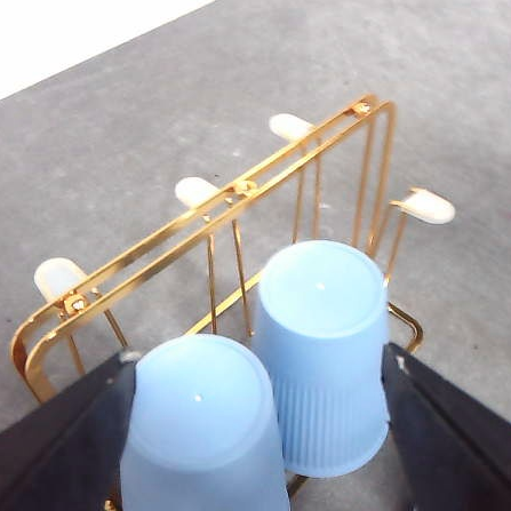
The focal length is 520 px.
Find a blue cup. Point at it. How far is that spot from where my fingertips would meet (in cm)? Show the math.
Where the fingertips would meet: at (264, 362), depth ≈ 12.3 cm
Blue cup: at (321, 328), depth ≈ 21.7 cm
Forward = object depth − fingertip depth = 21.7 − 12.3 = 9.4 cm
Right of the fingertips ≈ 2.5 cm
Down from the fingertips ≈ 0.9 cm
Distance = √(forward² + right² + down²) = √(9.4² + 2.5² + 0.9²) = 9.8 cm
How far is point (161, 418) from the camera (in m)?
0.188
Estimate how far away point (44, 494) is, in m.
0.081
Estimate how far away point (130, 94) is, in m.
0.610
